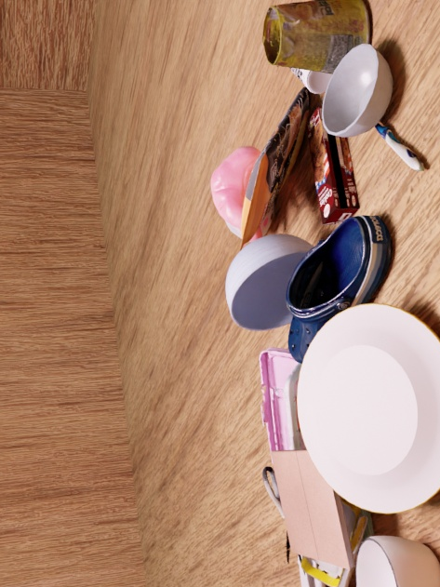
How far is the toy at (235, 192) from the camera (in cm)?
131.3
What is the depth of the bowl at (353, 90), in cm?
97.3
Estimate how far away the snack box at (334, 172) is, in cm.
109.8
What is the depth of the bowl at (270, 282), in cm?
115.2
